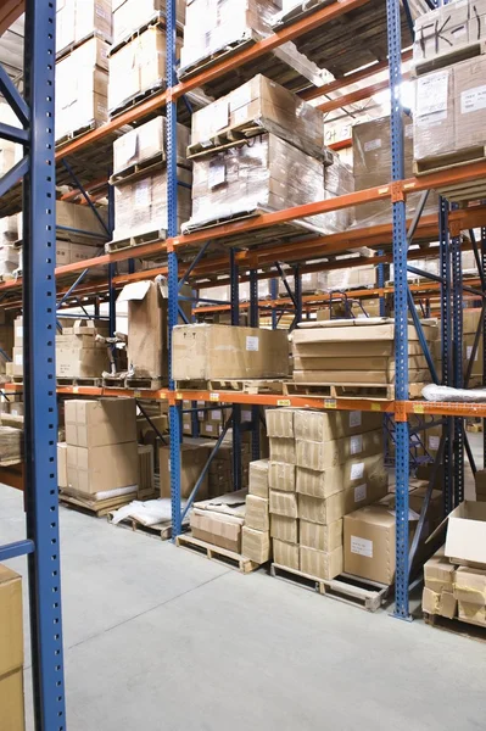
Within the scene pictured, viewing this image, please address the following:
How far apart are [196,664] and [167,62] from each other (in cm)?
575

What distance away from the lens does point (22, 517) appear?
677 centimetres

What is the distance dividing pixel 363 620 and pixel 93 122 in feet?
21.0

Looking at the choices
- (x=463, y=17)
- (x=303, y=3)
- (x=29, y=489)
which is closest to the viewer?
(x=29, y=489)

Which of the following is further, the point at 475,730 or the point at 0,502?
the point at 0,502

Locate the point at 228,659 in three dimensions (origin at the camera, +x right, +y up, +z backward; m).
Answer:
(-0.10, -1.94, -3.41)

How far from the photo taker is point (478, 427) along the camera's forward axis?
13.5m

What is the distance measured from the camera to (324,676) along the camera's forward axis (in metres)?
3.20

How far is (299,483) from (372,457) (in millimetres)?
922

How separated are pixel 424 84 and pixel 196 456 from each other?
463cm

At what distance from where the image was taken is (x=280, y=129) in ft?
16.1

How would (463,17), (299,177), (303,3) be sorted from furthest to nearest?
1. (299,177)
2. (303,3)
3. (463,17)

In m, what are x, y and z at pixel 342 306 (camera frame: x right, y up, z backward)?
(1.93, 1.14, -10.01)

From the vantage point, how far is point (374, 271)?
968 centimetres

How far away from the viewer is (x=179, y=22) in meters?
6.09

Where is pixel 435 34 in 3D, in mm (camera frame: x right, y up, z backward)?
(1374, 2361, -3691)

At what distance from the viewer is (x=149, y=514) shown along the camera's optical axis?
6.07 meters

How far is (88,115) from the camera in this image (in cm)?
671

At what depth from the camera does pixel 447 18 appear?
11.9ft

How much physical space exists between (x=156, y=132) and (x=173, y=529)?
14.5 feet

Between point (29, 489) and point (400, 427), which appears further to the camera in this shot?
point (400, 427)

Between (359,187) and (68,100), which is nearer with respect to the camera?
(359,187)

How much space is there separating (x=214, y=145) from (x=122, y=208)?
165cm
